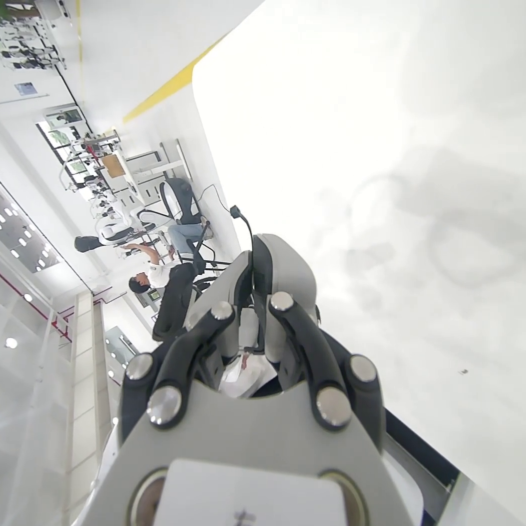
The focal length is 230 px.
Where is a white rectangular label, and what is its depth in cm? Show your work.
Location: (245, 492)
Endpoints: (161, 493), (343, 493)
Apparent span = 343 - 161 = 182 px
Real span ~ 3.5 cm
Depth = focal length * real span / apparent span = 230 * 3.5 / 182 = 4.4 cm
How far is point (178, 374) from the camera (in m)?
0.06
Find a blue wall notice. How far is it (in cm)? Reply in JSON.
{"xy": [25, 88], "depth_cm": 449.7}
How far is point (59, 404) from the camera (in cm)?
430.5
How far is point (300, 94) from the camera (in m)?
0.24
